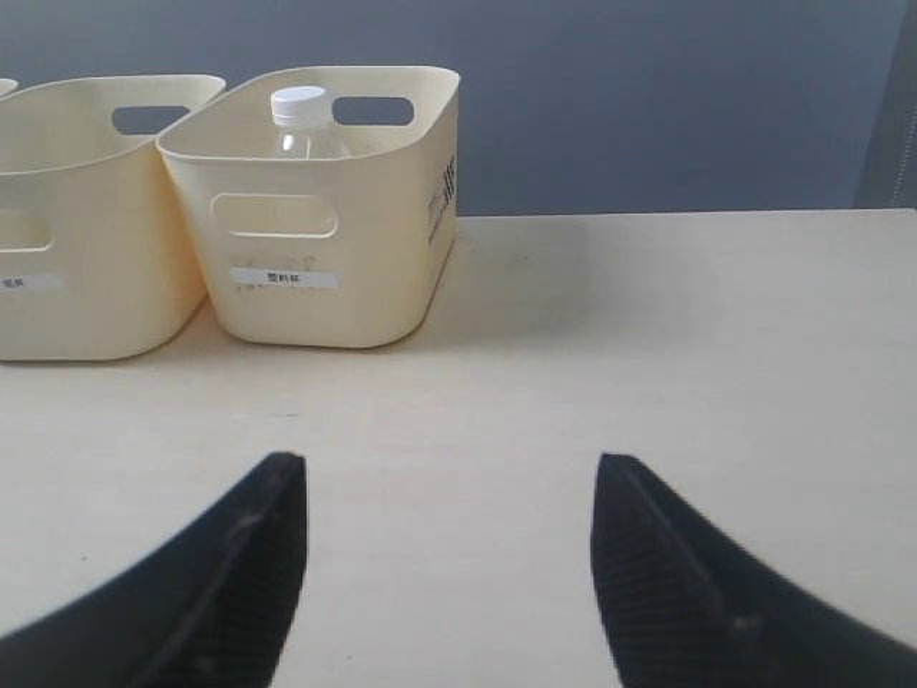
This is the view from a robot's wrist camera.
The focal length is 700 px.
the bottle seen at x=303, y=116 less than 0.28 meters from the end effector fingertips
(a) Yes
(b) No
(b) No

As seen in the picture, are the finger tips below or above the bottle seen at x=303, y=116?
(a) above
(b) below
(b) below

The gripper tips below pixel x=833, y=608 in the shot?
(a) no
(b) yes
(a) no

